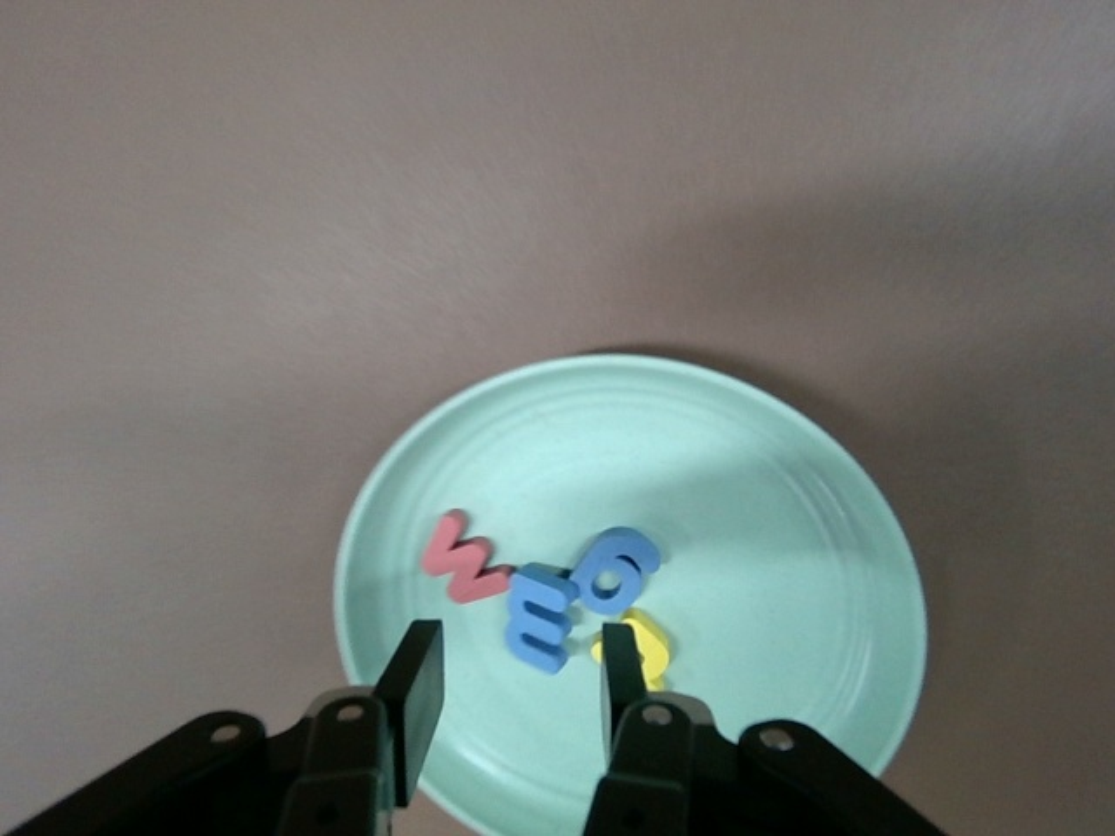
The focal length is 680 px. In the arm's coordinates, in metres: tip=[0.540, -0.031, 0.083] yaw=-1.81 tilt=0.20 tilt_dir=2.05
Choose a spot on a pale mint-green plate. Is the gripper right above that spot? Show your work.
Pale mint-green plate: pixel (784, 523)
Where the gripper would land: (570, 542)
Error right in the image ≈ 0.075 m
Error up in the image ≈ 0.011 m
Image right, in the arm's axes = (cos(yaw), sin(yaw)) = (cos(-1.81), sin(-1.81)) = (-0.237, -0.972)
Image up, in the arm's axes = (-sin(yaw), cos(yaw)) = (0.972, -0.237)
Move = error right · image right + error up · image up = 0.075 · (-0.237, -0.972) + 0.011 · (0.972, -0.237) = (-0.007, -0.076) m
New position = tip + move = (0.540, -0.031) + (-0.007, -0.076) = (0.533, -0.107) m
Length of the move = √((-0.007)² + (-0.076)²) = 0.076 m
Lined up (within 0.02 m)? 0.076 ≥ 0.02, so no
